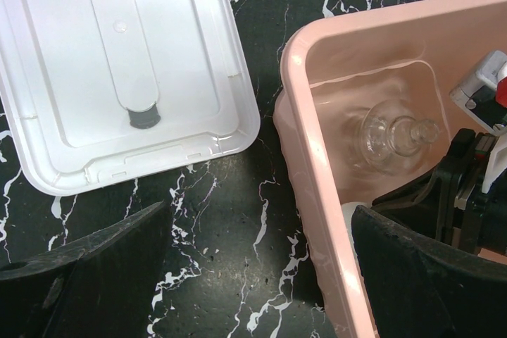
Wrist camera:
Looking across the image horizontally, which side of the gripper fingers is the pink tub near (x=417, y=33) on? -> right
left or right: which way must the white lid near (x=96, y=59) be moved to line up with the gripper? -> right
